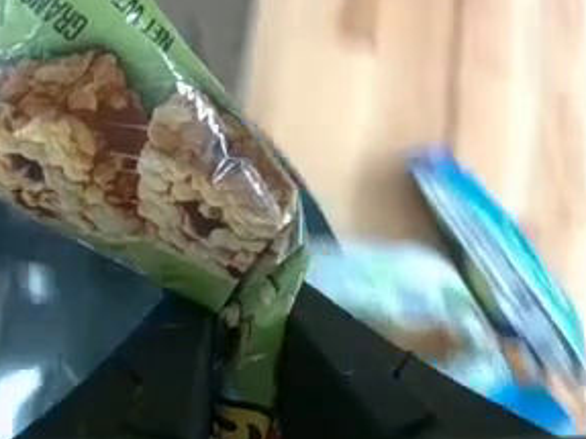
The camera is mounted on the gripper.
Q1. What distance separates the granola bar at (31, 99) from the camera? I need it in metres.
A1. Estimated at 0.081m.

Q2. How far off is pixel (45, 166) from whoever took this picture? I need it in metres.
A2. Around 0.082m.

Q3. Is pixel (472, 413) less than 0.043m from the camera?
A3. no

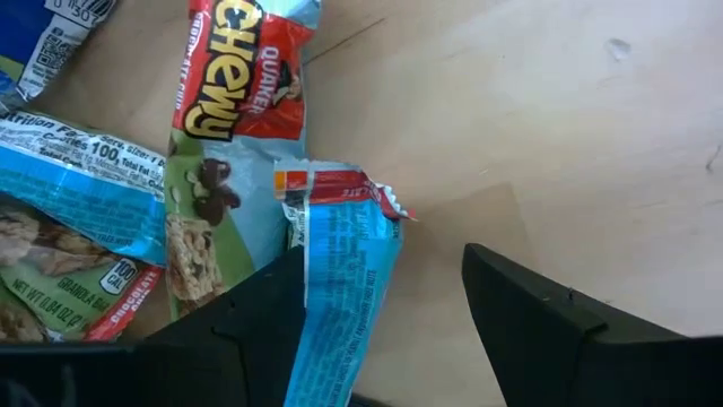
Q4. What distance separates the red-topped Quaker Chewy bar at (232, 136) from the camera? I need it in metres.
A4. Estimated at 0.092m.

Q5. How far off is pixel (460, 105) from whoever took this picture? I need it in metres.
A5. Around 0.097m.

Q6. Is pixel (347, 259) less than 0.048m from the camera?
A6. no

